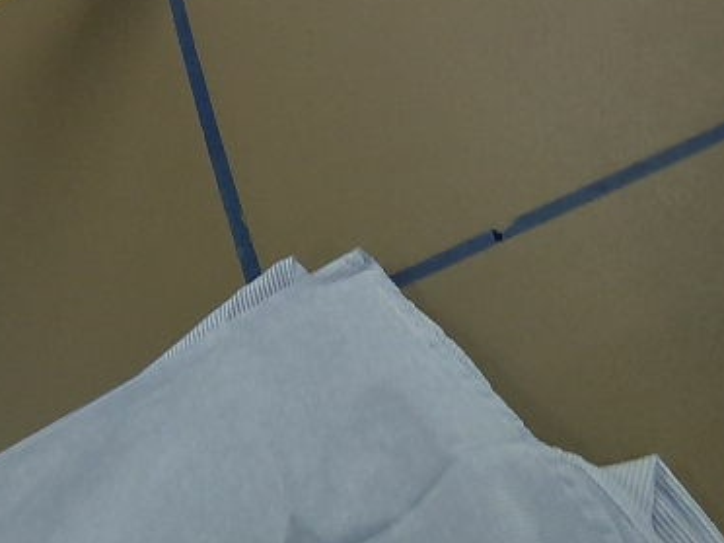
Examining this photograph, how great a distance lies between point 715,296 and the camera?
39.3 centimetres

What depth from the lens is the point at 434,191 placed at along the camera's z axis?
1.576 feet

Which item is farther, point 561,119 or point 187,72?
point 187,72

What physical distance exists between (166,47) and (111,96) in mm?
49

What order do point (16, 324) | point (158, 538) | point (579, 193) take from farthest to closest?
1. point (16, 324)
2. point (579, 193)
3. point (158, 538)

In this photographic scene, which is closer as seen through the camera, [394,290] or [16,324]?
[394,290]

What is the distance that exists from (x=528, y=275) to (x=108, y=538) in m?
0.237

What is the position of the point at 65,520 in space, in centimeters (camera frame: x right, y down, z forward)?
(-14.4, 12.2, 43.9)

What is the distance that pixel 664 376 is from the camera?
381 mm

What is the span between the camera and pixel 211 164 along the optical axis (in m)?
0.549

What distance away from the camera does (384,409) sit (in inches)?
16.40

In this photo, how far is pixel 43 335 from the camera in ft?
1.701

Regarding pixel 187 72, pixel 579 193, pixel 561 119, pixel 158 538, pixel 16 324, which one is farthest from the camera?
pixel 187 72

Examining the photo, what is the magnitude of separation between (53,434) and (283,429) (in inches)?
5.11

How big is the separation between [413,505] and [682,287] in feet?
0.511

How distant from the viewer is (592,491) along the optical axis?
0.362 metres

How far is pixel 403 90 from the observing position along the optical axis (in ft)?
1.734

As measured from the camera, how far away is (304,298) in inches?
18.26

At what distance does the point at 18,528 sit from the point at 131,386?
0.287ft

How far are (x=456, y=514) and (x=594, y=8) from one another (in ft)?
0.980

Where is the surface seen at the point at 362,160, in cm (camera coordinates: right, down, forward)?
(0.1, -6.2, 50.9)

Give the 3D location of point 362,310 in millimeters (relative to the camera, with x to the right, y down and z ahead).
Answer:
(1, 19, 448)

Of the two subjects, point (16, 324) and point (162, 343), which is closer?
point (162, 343)
